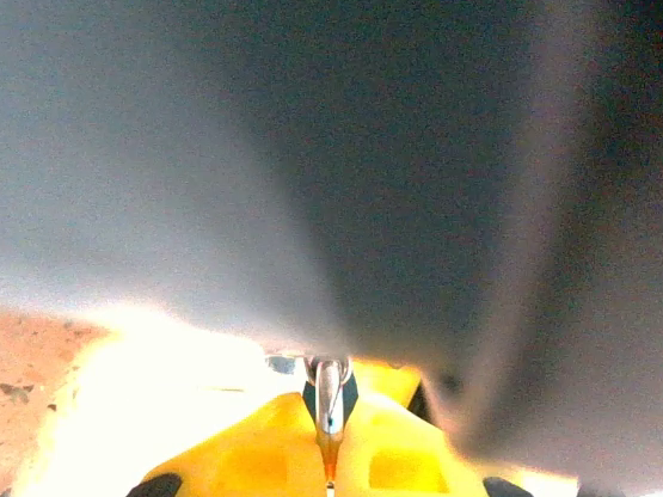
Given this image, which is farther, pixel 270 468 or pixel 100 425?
pixel 100 425

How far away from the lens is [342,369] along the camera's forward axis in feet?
0.269

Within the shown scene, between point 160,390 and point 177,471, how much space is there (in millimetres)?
56

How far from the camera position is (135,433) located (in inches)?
4.14

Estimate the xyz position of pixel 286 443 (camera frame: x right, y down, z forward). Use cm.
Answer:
(-0.7, 3.0, 7.1)

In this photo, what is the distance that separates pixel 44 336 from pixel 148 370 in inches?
1.38

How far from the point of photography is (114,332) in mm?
95

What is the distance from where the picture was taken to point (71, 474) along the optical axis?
8.5cm

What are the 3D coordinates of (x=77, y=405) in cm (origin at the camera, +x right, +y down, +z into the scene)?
(-4.8, 2.9, 8.6)

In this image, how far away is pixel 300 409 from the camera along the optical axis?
83 mm

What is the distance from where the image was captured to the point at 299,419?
79mm

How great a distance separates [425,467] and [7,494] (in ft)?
0.216

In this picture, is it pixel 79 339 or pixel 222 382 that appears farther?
pixel 222 382

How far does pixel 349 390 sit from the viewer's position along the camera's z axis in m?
0.084

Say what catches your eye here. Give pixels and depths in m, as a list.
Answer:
- key (329, 398): 0.078 m

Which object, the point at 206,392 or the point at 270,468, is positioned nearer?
the point at 270,468

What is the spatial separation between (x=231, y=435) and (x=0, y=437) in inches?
1.38

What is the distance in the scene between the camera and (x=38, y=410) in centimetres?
7.7
